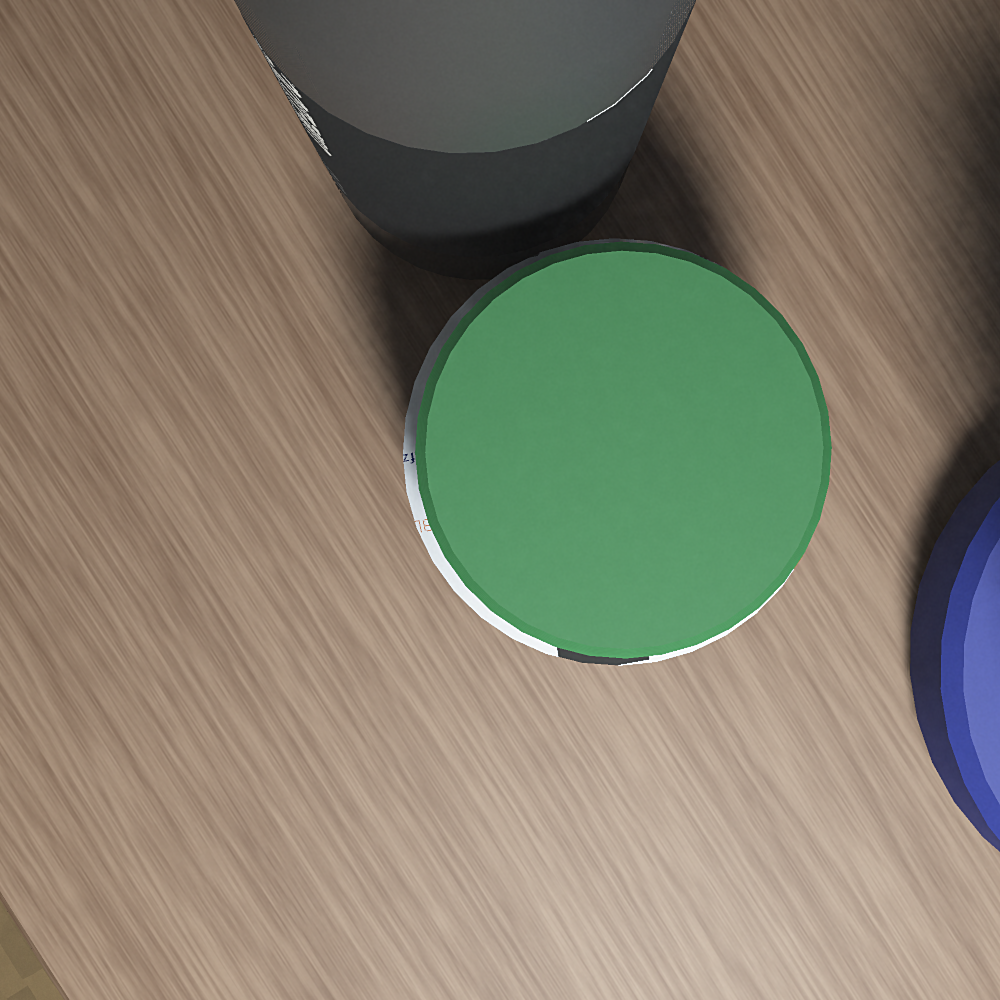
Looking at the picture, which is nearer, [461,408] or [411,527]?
[461,408]

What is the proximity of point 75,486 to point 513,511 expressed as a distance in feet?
0.47

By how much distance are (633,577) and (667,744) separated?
0.11 metres

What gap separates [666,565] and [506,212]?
73 mm

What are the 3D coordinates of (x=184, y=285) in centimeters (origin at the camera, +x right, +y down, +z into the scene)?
(-7.8, -5.3, 39.1)

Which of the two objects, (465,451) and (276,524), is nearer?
(465,451)

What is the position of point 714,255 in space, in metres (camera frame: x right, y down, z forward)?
(0.053, -0.060, 0.391)

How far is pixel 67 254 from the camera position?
0.39m

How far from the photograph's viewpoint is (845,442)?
1.284 feet

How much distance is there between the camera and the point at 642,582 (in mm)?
296

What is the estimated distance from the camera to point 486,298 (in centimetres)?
29.7

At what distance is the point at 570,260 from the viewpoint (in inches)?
11.63

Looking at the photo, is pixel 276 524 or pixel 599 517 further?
pixel 276 524

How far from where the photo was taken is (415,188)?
0.904ft

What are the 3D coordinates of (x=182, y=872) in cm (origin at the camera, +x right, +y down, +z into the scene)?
(-7.9, 9.3, 39.2)

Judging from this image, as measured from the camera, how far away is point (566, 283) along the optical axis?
0.969 feet

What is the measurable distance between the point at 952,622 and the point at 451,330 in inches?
5.36

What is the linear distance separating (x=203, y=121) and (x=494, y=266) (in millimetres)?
85

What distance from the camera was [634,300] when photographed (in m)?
0.30

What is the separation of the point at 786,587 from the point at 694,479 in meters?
0.10

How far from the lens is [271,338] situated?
1.283 ft
